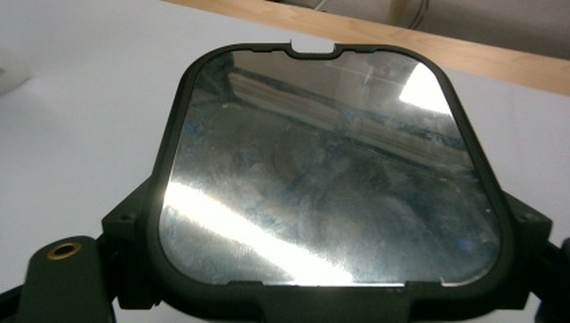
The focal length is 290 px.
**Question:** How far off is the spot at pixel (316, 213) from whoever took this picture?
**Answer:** Close to 2.8 in.

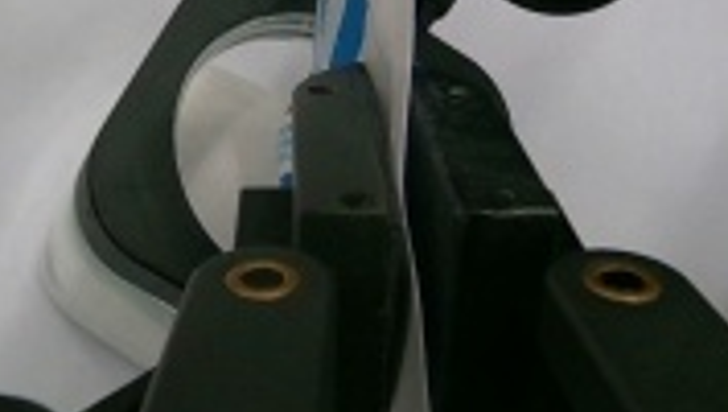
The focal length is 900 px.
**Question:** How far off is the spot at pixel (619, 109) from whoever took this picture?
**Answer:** Close to 12.4 in.

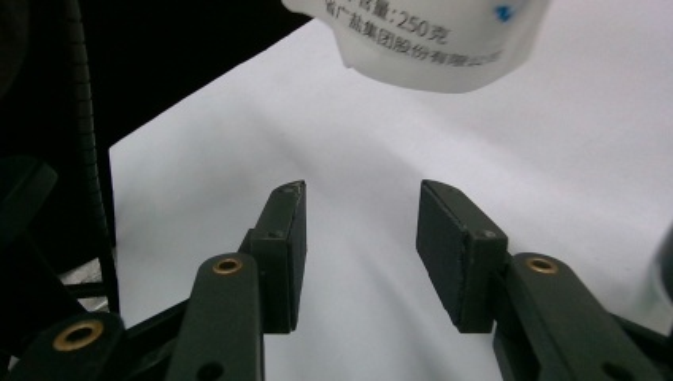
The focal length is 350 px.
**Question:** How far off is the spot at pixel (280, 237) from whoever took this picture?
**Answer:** Close to 2.9 in.

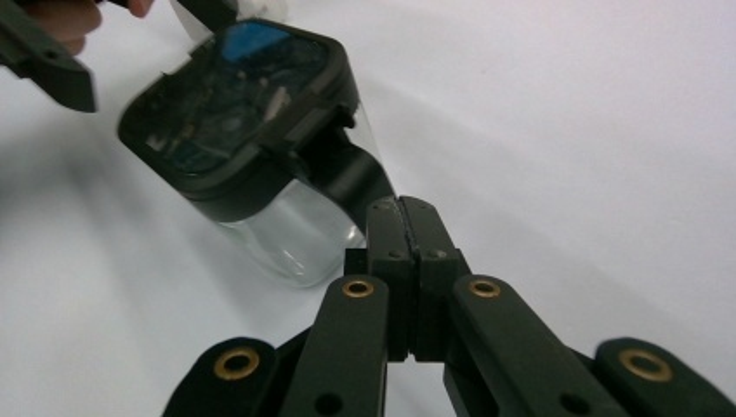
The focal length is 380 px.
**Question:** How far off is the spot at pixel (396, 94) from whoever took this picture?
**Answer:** Close to 9.4 in.

